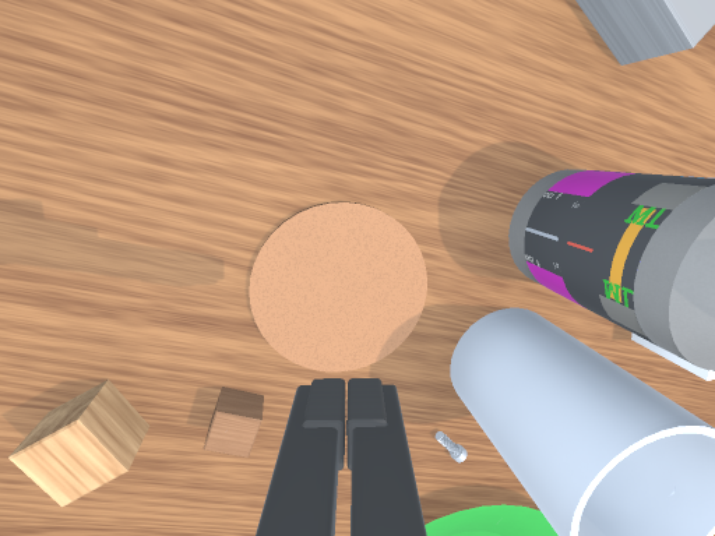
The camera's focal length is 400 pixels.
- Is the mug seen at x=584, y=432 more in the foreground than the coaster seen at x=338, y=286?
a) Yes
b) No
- a
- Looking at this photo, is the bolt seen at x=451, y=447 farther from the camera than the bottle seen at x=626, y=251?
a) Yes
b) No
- a
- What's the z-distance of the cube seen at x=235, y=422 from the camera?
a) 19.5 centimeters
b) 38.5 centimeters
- a
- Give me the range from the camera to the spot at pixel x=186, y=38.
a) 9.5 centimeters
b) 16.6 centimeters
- b
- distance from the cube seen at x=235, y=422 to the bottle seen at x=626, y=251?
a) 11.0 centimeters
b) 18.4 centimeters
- b
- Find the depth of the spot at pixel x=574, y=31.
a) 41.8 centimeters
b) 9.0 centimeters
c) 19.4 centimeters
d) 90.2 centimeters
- c
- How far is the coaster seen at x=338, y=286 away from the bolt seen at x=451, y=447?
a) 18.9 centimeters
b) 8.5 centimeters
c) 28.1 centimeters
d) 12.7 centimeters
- d
